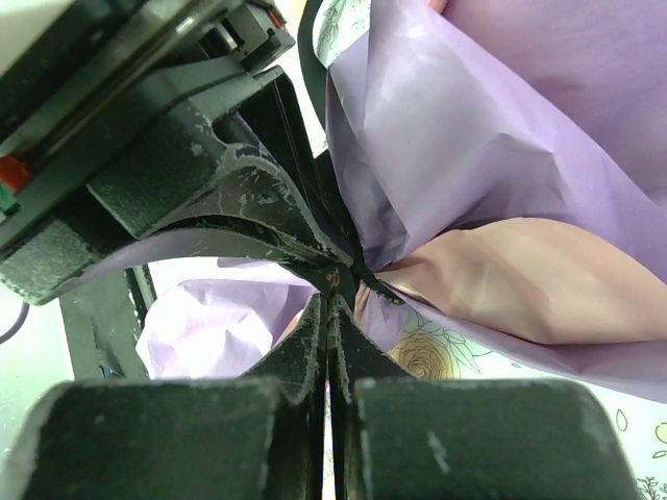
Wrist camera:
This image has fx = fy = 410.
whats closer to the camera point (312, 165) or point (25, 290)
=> point (25, 290)
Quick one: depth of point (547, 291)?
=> 12 centimeters
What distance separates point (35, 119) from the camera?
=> 6 centimeters
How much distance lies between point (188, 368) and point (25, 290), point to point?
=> 14 centimeters
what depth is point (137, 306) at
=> 36 centimeters
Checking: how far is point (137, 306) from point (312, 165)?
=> 27 centimeters
